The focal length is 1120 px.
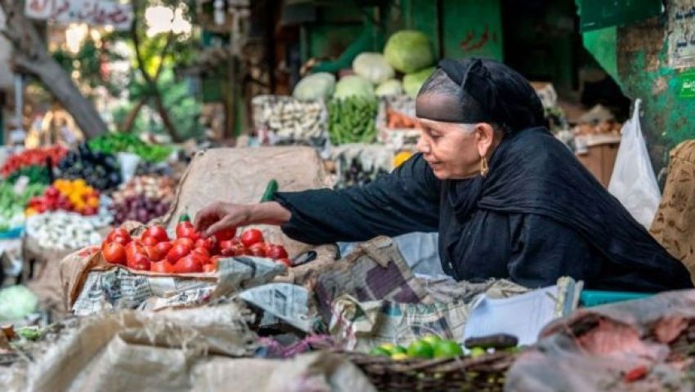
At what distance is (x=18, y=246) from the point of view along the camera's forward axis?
962 cm

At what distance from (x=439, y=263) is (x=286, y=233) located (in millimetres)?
668

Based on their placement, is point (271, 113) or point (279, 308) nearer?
point (279, 308)

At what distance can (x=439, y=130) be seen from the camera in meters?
3.92

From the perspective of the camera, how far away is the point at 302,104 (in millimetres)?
9547

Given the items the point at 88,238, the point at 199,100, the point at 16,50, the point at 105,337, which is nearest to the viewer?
the point at 105,337

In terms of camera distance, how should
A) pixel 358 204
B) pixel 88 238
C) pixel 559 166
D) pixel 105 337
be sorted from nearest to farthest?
pixel 105 337, pixel 559 166, pixel 358 204, pixel 88 238

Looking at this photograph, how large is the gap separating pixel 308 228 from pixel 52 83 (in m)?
10.8

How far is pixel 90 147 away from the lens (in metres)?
13.0

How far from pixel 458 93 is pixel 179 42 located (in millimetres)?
23068

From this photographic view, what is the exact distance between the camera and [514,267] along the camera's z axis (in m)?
3.79

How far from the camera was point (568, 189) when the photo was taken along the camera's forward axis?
3816 millimetres

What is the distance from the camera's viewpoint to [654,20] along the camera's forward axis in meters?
6.18

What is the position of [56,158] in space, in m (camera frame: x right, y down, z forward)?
(-3.27, -0.43, 12.57)

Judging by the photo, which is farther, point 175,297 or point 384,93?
point 384,93

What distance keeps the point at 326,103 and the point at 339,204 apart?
494 centimetres

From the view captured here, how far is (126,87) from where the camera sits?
26.5 metres

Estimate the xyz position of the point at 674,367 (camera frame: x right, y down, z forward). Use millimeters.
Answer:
(807, 424, 2756)

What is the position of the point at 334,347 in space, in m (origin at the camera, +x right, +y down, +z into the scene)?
(-0.04, 0.43, 3.17)

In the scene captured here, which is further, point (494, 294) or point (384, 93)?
point (384, 93)

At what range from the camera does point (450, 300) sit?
3.67m

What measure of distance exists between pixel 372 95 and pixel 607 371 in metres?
7.01

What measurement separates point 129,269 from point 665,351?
2.30 meters
